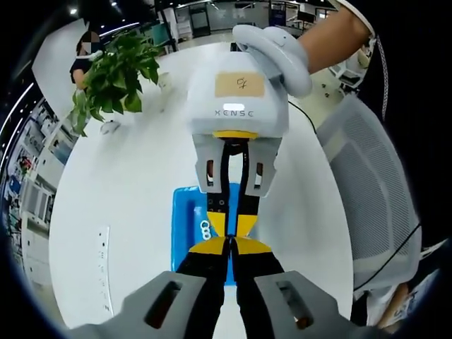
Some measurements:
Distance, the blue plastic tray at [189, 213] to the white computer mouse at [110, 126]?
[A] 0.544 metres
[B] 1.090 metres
A

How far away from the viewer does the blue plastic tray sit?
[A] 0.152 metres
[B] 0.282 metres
B

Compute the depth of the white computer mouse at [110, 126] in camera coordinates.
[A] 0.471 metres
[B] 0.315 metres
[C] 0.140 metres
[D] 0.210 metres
A

